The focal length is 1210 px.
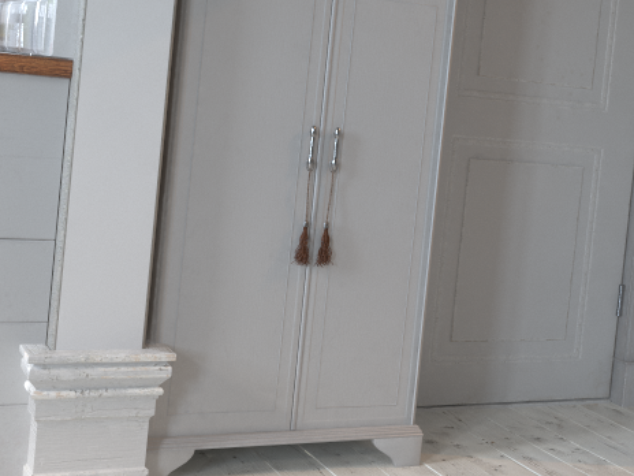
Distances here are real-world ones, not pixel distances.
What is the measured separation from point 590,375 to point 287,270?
125 centimetres

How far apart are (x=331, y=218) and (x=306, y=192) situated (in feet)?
0.27

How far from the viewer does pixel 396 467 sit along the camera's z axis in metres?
2.83

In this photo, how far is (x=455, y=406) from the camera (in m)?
3.35

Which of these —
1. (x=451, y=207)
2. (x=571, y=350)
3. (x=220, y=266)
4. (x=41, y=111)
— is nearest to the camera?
(x=41, y=111)

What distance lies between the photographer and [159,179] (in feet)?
8.20

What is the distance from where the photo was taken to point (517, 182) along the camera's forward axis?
3320 mm

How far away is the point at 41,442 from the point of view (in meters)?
2.48

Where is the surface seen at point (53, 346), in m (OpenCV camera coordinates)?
(-0.50, 0.21, 2.48)

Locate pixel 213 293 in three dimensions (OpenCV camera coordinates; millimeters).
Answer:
(-213, 114, 2628)

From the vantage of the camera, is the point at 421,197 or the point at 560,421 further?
the point at 560,421

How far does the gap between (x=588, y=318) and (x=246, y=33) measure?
1469mm

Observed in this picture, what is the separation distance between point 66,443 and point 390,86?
39.3 inches

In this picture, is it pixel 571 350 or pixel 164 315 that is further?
pixel 571 350

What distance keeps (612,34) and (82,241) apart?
5.52 feet

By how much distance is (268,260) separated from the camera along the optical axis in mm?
2662

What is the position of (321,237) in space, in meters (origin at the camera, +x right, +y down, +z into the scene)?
(0.01, 0.00, 2.69)

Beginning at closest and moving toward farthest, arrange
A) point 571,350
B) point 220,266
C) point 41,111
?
1. point 41,111
2. point 220,266
3. point 571,350

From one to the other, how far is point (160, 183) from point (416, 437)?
2.73ft

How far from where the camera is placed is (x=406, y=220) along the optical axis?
109 inches

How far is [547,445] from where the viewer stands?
3.09 m

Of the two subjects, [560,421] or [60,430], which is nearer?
[60,430]

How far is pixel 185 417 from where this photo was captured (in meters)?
2.65
